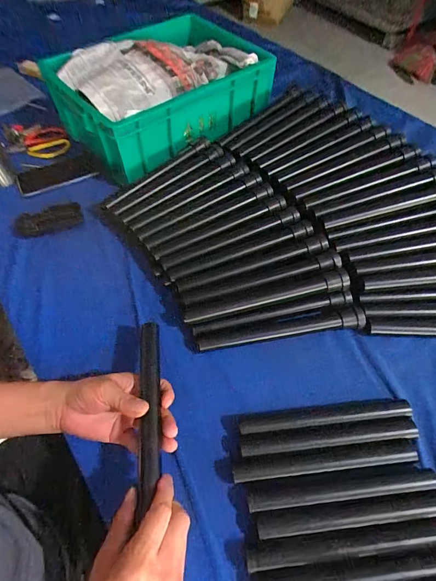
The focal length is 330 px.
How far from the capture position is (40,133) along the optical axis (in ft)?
2.325

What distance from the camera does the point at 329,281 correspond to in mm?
489

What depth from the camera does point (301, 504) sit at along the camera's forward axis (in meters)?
0.370

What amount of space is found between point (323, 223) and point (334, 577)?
459 millimetres

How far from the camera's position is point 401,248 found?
1.753 ft

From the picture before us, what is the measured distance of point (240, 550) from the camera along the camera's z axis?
352 millimetres

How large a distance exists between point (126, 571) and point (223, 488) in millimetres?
138

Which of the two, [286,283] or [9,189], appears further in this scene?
[9,189]

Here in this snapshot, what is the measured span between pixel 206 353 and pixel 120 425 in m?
0.144

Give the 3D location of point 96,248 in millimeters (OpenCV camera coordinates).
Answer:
(-209, -73, 571)

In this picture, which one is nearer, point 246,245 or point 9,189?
point 246,245

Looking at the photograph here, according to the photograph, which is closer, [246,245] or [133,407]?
[133,407]

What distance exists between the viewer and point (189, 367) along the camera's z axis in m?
0.460

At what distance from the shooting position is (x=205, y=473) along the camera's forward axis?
388 millimetres

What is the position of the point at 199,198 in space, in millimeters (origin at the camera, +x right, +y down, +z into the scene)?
(-34, -164, 590)

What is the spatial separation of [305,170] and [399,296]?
0.901 ft

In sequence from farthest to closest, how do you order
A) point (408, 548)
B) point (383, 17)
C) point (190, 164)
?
point (383, 17) → point (190, 164) → point (408, 548)

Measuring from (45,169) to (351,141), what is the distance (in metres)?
0.616

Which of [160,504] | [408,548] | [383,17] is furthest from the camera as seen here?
[383,17]

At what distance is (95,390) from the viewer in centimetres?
38.8

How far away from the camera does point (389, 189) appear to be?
56.3cm

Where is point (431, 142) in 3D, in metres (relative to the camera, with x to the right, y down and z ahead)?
(0.479, -0.332, 0.743)

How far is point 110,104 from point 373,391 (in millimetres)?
598
